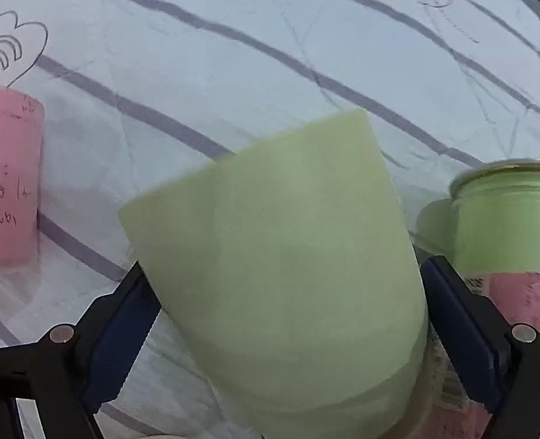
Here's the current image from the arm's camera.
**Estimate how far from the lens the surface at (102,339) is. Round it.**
Roughly 8 centimetres.

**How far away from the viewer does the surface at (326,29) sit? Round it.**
Roughly 17 centimetres from the viewpoint.

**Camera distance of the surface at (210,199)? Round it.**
Roughly 8 centimetres.

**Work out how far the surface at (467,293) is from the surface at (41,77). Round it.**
Approximately 21 centimetres.

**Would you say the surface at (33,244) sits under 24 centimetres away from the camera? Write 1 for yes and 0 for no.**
1

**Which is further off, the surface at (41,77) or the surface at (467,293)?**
Probably the surface at (41,77).

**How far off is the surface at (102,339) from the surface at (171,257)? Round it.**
That's roughly 3 centimetres.

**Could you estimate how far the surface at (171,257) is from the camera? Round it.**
The depth is 9 centimetres.

